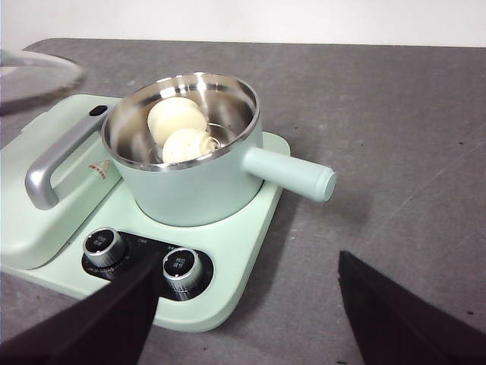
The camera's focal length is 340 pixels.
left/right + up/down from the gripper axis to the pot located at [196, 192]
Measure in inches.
Shift 1.9 in to the left and 2.0 in down.

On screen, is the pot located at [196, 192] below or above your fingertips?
In the 2D image, the pot located at [196, 192] is above the fingertips.

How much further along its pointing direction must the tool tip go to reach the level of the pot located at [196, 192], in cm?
18.4 cm ahead.

